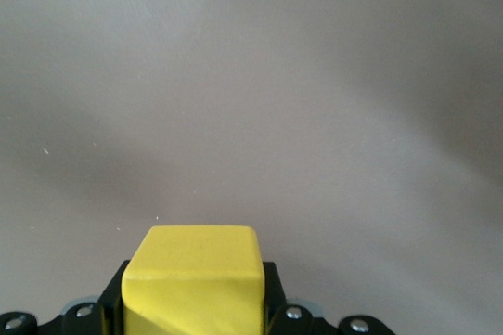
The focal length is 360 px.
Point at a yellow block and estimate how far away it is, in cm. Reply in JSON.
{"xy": [192, 281], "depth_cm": 11.9}
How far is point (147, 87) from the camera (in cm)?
29.0
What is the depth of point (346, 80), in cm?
28.5
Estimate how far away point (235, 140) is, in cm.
29.2
